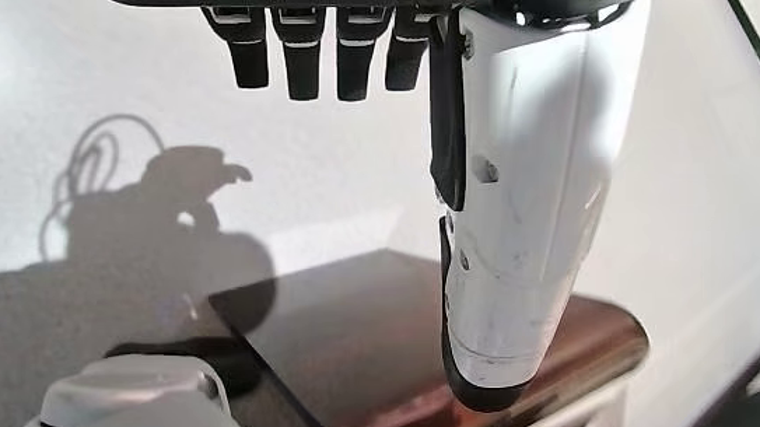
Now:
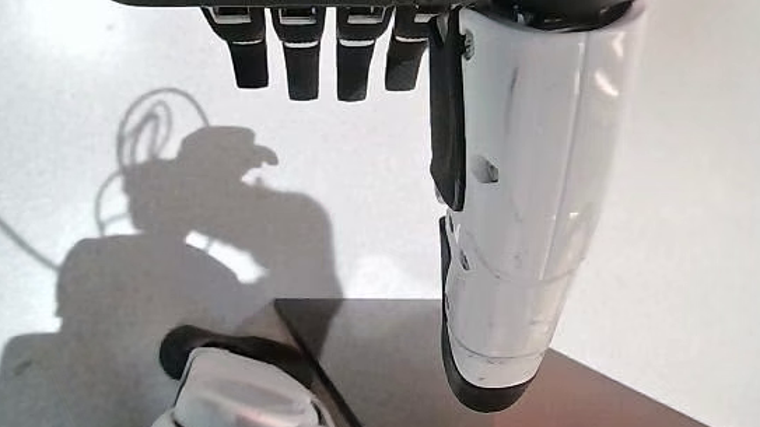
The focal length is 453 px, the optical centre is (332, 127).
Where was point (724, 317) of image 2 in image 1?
[621, 208]
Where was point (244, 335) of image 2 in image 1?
[184, 338]
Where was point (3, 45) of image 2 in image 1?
out of view
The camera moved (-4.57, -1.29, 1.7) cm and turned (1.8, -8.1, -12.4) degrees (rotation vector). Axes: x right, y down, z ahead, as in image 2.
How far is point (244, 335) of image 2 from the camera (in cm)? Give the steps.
In image 1: (184, 338)
Lens distortion: small
With the camera's turn undone = (184, 338) rotated by (-1.8, 8.1, 12.4) degrees = (209, 317)
Disparity in x = 209 - 244 = -35 px
Pixels from centre = 209 - 332 = -123 px
Depth = (focal length * move right - pixels from centre * move ahead) / disparity = (453 * (-4.57) - (-123) * 1.7) / (-35) = (-2070.21 - (-209.1)) / (-35) = -1861.11 / (-35) = 53.2 cm
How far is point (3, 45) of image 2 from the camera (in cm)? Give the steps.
In image 1: out of view, so can't triangulate
Depth: about 50.9 cm
